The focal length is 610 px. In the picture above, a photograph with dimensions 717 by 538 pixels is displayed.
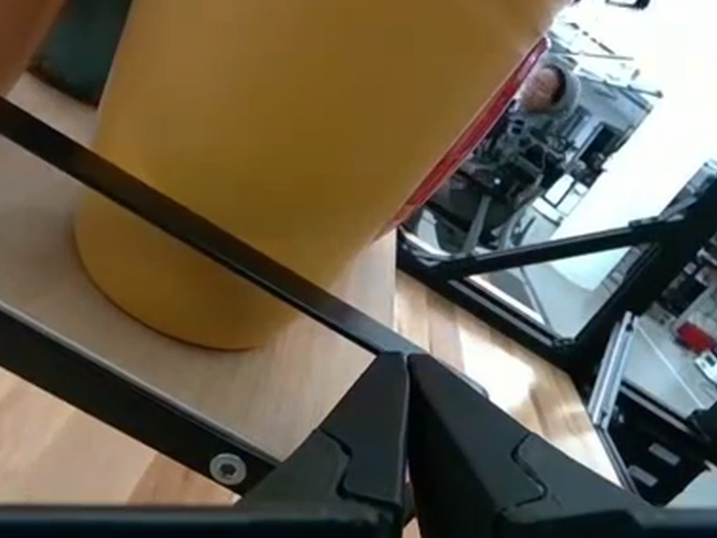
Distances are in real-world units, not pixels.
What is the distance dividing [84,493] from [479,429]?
0.795 ft

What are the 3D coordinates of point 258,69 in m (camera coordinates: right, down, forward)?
(-0.020, -0.041, 0.125)

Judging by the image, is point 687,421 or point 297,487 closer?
point 297,487

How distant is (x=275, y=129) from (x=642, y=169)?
13.833 ft

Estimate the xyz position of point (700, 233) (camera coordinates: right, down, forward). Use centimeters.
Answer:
(40.7, -4.2, 72.5)

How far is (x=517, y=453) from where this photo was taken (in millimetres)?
67

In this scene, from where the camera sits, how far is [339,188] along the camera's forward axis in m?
0.14

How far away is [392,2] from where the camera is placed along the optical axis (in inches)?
4.62

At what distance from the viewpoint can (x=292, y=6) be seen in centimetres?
11.8

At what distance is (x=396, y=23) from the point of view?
0.394 feet

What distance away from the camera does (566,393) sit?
733 mm

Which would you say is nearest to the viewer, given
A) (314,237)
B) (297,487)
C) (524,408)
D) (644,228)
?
(297,487)

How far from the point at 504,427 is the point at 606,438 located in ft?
2.23

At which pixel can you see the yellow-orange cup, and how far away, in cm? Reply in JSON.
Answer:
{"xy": [314, 103], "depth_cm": 12.8}

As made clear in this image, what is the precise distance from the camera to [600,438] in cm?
66.8

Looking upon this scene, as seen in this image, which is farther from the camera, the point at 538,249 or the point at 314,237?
the point at 538,249

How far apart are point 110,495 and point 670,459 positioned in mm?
785

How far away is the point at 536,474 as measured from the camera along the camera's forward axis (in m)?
0.06
